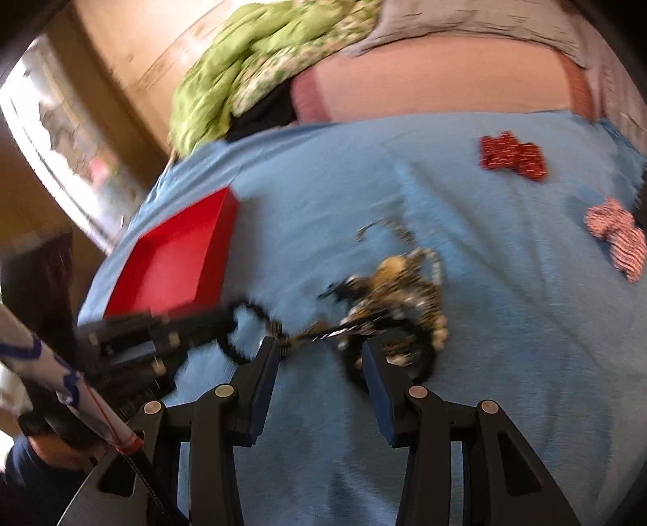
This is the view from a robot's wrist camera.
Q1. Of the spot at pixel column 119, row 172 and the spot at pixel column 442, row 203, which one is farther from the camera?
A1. The spot at pixel column 119, row 172.

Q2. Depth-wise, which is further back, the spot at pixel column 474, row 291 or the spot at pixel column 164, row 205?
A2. The spot at pixel column 164, row 205.

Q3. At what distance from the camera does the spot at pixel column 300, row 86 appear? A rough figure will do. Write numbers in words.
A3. Four hundred ninety-one millimetres.

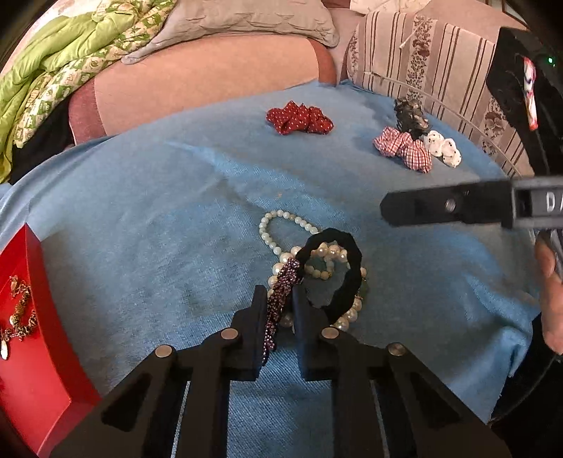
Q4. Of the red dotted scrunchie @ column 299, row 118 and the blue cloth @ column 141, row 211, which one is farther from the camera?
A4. The red dotted scrunchie.

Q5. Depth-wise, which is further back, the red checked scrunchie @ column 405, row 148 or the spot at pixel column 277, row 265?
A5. The red checked scrunchie @ column 405, row 148.

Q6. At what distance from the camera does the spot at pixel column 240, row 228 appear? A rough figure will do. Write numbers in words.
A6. One hundred seventy-five millimetres.

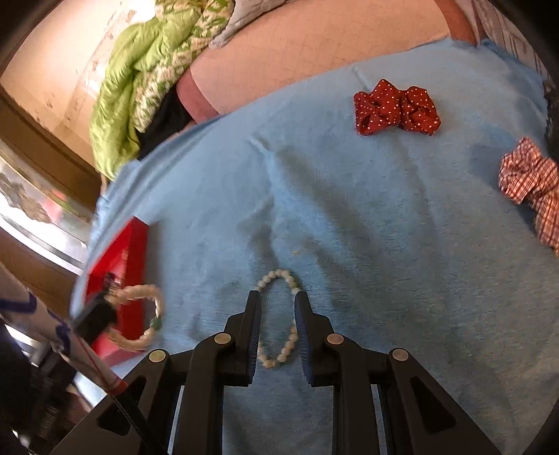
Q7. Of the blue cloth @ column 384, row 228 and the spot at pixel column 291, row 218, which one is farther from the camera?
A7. The spot at pixel column 291, row 218.

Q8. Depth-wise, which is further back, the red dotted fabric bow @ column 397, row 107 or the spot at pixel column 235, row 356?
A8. The red dotted fabric bow @ column 397, row 107.

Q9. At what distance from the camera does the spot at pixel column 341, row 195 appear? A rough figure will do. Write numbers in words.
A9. One hundred seventy millimetres.

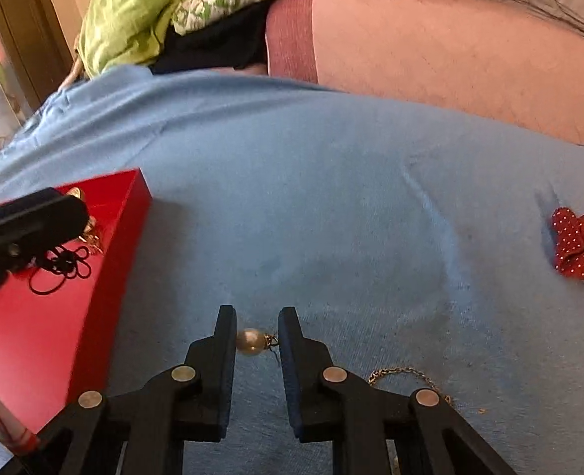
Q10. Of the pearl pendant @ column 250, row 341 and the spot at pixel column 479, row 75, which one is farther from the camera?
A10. The spot at pixel column 479, row 75.

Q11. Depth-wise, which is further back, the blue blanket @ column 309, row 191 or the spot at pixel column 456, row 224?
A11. The blue blanket @ column 309, row 191.

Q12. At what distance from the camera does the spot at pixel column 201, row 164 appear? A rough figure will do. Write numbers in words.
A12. Three hundred four millimetres.

